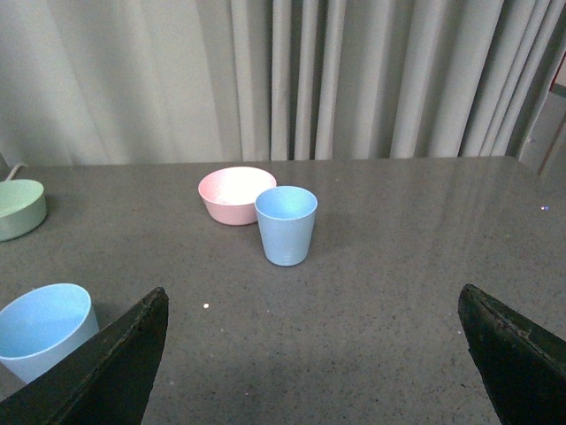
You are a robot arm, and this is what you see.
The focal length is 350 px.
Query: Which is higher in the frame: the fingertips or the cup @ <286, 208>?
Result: In the frame, the cup @ <286, 208> appears higher than the fingertips.
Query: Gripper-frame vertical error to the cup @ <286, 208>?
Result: The up/down offset of the cup @ <286, 208> from the tool axis, in gripper coordinates, is 15.5 cm down.
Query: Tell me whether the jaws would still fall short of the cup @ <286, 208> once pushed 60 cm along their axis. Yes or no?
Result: no
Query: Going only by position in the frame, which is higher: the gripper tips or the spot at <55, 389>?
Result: The gripper tips are higher in the frame.
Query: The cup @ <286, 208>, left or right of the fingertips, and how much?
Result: Measured sideways from the fingers, the position of the cup @ <286, 208> is 0.6 cm to the left.
